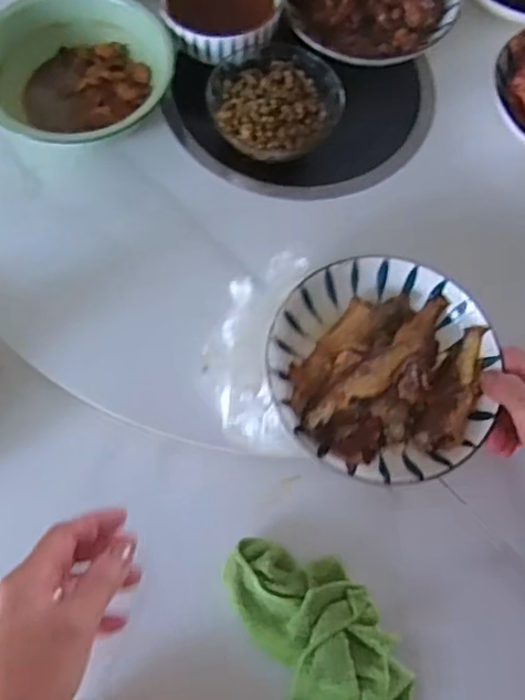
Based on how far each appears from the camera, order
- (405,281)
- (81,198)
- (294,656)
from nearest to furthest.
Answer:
1. (294,656)
2. (405,281)
3. (81,198)

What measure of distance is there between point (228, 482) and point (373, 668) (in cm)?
17.8

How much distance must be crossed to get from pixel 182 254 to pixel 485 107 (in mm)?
319

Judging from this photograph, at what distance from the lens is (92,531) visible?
16.28 inches

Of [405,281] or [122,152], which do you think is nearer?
[405,281]

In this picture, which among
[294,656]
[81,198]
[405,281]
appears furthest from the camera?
[81,198]

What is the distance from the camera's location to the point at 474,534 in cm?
53.7

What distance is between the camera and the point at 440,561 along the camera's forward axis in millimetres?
533

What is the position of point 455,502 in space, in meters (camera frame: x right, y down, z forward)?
(0.159, 0.125, 0.542)

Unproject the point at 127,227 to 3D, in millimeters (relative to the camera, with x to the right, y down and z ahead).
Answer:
(-121, -110, 590)

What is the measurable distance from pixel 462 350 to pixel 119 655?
0.355 m

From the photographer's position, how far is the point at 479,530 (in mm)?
538

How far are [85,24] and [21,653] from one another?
1.838ft

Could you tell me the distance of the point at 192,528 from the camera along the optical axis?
21.29 inches

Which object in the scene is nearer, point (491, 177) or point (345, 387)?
point (345, 387)

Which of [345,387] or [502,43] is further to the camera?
[502,43]

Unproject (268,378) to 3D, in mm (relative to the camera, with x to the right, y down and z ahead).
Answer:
(4, 22, 495)

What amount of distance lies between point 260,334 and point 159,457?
0.437 ft

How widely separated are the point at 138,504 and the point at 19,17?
0.459m

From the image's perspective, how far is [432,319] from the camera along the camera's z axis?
534 mm

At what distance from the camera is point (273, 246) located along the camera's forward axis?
60.2 cm

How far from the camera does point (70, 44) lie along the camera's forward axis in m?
0.646

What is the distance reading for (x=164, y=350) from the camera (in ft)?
1.868
